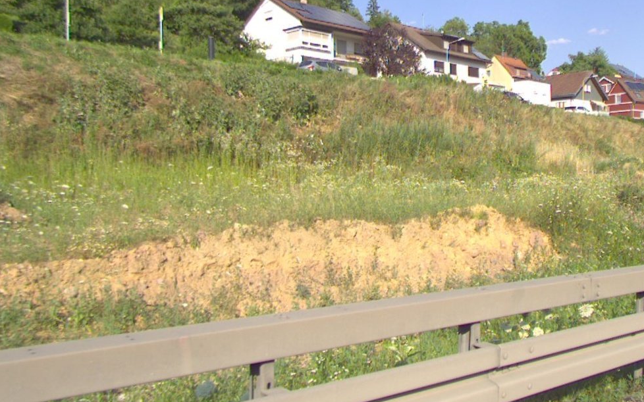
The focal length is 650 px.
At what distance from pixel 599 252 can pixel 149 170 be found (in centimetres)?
1304

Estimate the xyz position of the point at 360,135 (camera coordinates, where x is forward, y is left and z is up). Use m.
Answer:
(25.52, -1.56, 2.44)

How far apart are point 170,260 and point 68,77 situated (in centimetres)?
1660

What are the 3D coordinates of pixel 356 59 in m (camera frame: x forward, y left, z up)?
(59.05, -3.22, 12.35)

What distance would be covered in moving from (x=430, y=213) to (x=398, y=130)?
15.1 metres

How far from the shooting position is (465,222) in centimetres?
1190

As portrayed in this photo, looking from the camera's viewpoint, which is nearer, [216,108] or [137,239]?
[137,239]

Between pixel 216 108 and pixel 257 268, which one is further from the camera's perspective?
pixel 216 108

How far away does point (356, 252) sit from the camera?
1004cm

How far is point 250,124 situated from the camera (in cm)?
2368

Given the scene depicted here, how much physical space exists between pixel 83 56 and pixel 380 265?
1995 cm

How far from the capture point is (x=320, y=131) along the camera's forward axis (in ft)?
86.3

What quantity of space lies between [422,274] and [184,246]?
12.3 ft

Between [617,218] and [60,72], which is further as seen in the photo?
[60,72]

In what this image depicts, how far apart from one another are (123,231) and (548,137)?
34461 mm

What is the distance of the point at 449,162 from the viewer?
27.2 metres

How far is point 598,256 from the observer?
32.0 feet

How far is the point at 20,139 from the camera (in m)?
18.4

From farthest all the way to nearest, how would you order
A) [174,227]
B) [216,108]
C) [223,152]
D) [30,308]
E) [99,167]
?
[216,108]
[223,152]
[99,167]
[174,227]
[30,308]

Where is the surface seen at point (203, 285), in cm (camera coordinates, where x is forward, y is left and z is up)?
(872, 152, -106)

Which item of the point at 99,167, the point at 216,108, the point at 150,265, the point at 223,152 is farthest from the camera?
the point at 216,108

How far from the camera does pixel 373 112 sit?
29.3m

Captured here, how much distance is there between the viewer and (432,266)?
10.6m
